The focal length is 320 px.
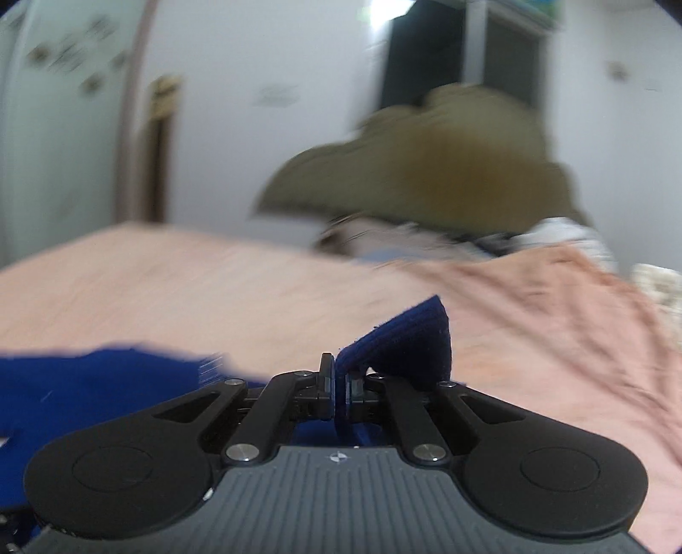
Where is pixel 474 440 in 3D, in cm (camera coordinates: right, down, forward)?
(3.0, 3.4, 6.0)

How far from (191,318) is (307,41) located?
1.41m

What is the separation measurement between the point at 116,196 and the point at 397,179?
137.0 cm

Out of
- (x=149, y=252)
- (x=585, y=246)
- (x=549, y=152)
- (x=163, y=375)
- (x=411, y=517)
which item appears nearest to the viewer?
(x=411, y=517)

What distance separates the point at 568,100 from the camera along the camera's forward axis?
4.253 ft

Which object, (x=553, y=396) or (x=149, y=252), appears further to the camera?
(x=149, y=252)

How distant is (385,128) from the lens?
128.4 cm

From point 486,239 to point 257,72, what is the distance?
1216 mm

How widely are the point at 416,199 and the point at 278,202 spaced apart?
633mm

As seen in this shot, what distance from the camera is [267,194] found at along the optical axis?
1347 mm

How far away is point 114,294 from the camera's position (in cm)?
35.9

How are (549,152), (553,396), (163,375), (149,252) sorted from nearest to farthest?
(163,375) → (553,396) → (149,252) → (549,152)

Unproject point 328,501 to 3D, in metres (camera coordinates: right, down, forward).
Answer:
(-0.001, 0.036, 0.044)

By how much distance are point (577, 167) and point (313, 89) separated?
1.62m

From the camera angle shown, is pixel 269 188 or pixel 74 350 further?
pixel 269 188

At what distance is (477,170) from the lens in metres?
1.39

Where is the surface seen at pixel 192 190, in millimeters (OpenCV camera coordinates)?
(-672, -448, 1321)

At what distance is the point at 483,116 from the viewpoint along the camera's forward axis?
4.237 ft

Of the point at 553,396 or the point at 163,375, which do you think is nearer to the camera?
the point at 163,375

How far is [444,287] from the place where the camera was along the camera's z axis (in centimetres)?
57.2

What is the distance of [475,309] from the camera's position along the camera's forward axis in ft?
1.63

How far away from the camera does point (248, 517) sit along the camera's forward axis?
0.129 ft

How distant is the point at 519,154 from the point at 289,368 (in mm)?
1664
